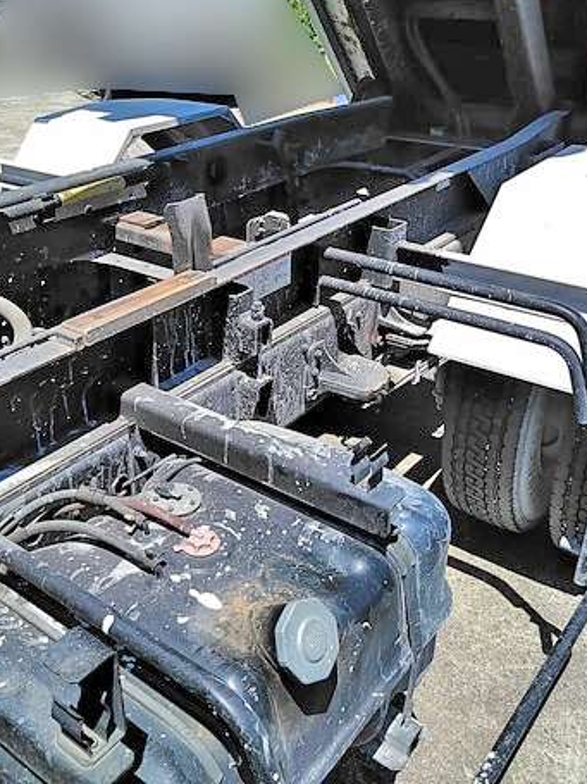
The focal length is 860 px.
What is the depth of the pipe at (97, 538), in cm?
106.7
